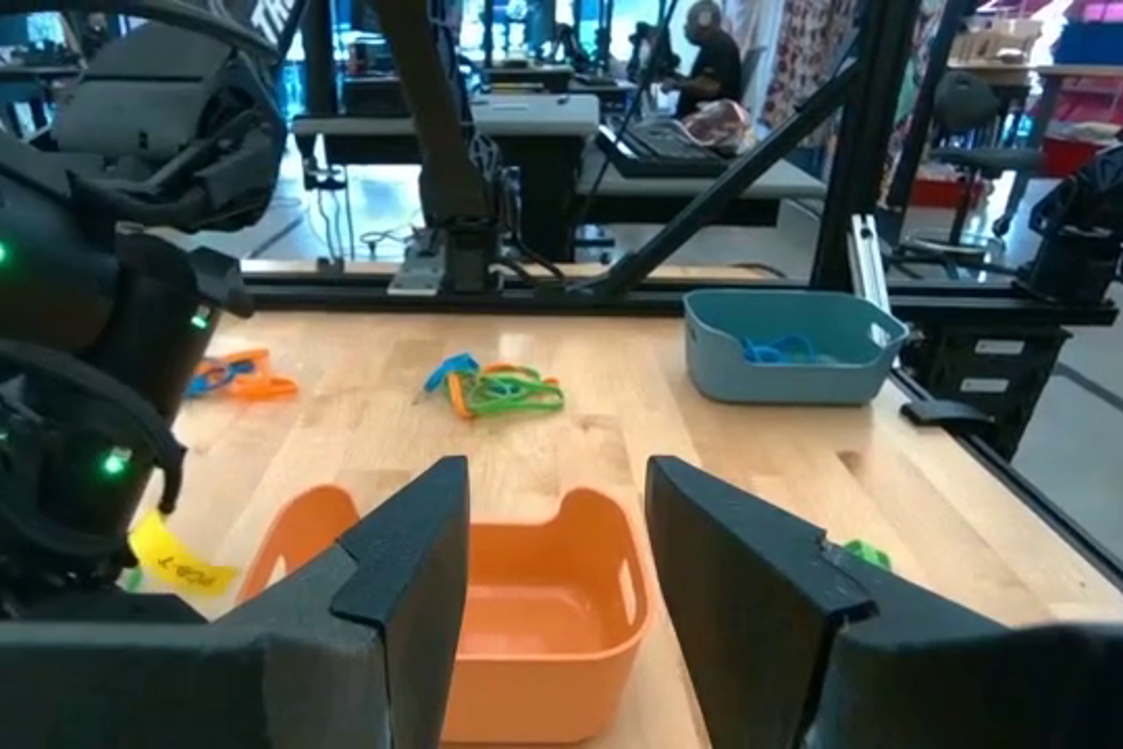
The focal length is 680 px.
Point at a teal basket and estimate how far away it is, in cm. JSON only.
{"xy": [818, 329], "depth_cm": 57.3}
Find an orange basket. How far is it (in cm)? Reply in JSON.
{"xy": [556, 623], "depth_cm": 31.3}
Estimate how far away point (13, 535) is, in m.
0.206
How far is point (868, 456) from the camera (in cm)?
44.8
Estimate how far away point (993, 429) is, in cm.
48.1
